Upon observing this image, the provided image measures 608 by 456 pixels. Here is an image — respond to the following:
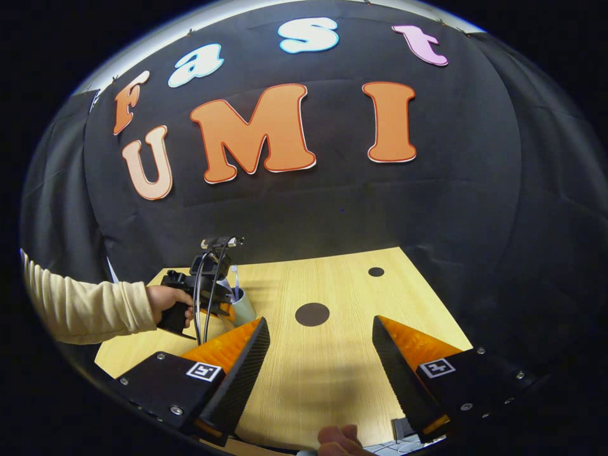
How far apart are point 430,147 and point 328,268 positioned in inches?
24.17

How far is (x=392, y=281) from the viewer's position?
58.2 centimetres

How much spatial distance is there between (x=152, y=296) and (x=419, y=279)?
69.6 cm

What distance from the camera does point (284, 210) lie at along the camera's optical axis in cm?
69.5

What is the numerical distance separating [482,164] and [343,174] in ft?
1.841

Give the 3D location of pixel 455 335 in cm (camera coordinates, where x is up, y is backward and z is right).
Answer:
(-28.9, -31.3, 35.6)

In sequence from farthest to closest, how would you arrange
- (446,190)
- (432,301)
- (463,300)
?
(463,300)
(446,190)
(432,301)

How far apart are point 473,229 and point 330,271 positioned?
0.597 meters

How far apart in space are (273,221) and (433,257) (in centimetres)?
67.0

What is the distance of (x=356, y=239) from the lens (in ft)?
2.455

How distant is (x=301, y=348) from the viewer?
399mm

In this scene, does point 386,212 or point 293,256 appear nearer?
point 386,212

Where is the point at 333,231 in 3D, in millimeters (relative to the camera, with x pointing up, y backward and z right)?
(-14, -733, 107)

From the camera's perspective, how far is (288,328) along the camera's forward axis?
0.470 metres

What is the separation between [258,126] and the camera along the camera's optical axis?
0.543 metres

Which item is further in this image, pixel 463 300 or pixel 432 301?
pixel 463 300

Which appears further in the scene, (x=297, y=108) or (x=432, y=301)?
(x=297, y=108)

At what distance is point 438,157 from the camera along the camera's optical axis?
55.1cm

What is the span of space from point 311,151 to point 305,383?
69.4cm

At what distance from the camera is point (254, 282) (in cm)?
69.3

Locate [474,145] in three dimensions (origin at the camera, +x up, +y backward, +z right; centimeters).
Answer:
(35.6, -48.5, 61.6)

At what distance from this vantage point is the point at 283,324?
1.592 ft

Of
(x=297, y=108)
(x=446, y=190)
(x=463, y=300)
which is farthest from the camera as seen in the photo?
(x=463, y=300)
